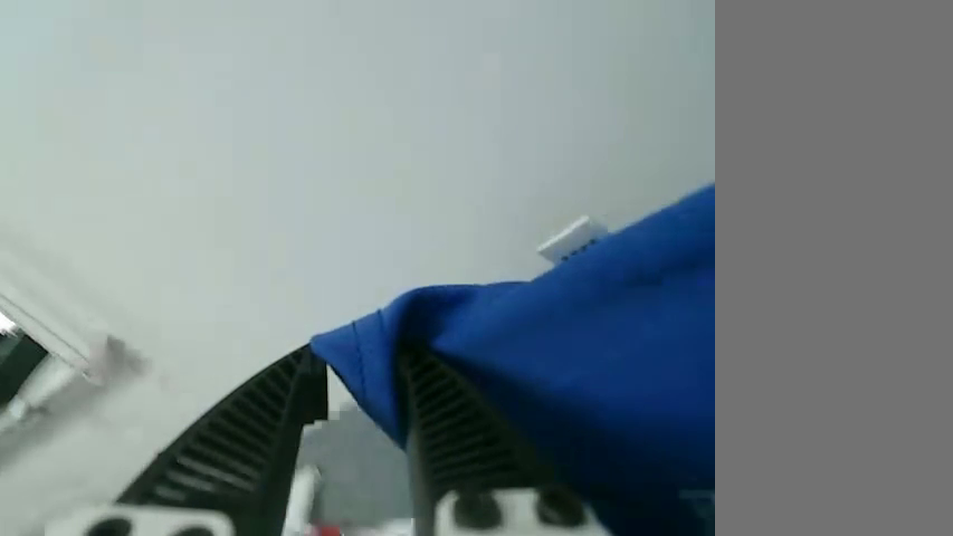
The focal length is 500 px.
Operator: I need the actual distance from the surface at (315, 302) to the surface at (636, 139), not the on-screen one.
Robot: 0.381 m
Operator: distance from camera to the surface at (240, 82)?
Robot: 0.467 m
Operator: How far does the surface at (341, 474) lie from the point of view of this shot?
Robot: 0.576 m
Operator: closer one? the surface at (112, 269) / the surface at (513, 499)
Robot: the surface at (513, 499)
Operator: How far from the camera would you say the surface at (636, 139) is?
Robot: 0.523 m
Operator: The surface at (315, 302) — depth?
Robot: 0.575 m
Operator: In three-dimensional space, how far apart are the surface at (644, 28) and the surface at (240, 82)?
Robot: 0.382 m
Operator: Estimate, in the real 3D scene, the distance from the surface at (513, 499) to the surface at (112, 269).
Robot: 0.533 m
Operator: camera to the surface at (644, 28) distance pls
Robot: 0.475 m
